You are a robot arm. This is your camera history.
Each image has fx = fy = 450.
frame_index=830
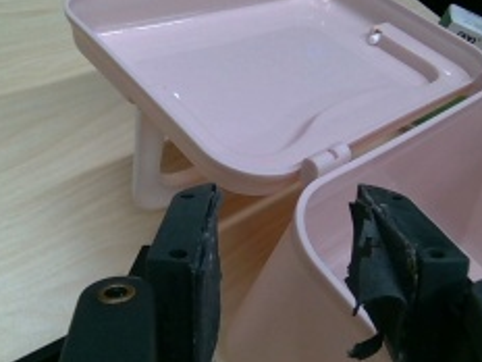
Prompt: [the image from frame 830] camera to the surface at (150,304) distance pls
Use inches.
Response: Roughly 2.7 inches.

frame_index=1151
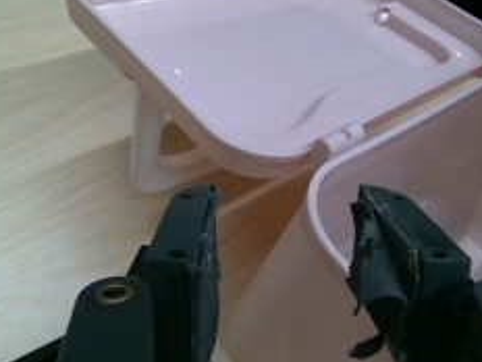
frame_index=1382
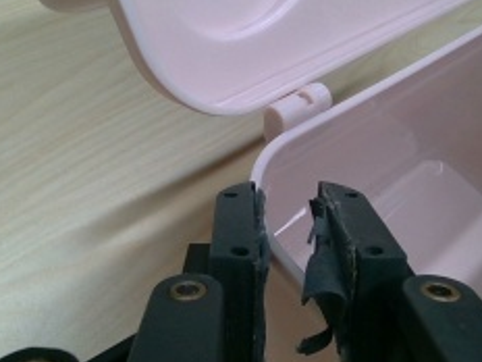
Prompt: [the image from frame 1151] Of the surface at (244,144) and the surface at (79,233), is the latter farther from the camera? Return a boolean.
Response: True

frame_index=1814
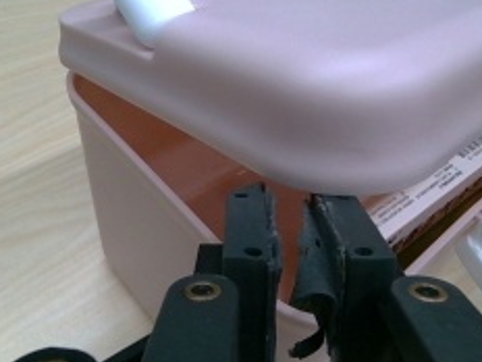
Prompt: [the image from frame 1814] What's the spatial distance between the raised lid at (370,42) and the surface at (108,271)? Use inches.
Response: Roughly 8.5 inches.

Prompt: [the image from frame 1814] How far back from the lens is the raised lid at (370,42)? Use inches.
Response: Roughly 4.0 inches.

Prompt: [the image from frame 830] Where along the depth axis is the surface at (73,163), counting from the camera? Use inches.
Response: Roughly 11.5 inches.

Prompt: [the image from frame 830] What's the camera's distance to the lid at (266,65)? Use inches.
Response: Roughly 10.4 inches.

